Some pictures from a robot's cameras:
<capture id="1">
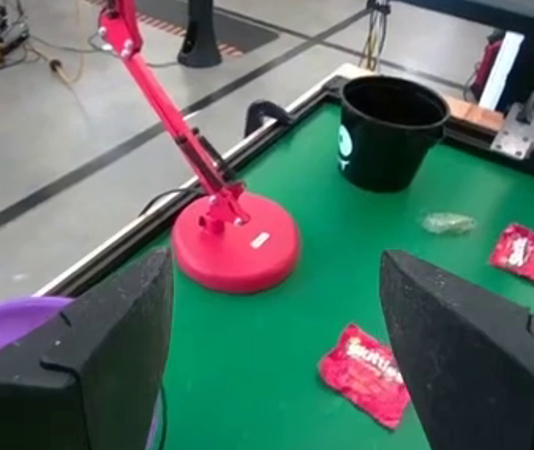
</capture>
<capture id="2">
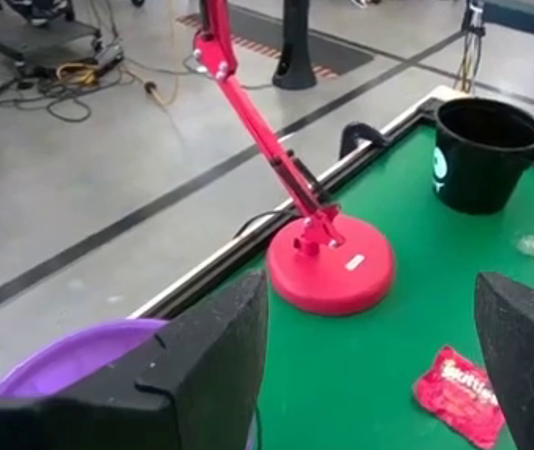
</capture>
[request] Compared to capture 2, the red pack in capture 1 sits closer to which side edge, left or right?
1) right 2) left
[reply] 2
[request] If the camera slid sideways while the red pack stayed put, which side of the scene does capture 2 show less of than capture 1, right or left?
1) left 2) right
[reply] 2
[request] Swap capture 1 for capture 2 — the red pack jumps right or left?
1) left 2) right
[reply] 2
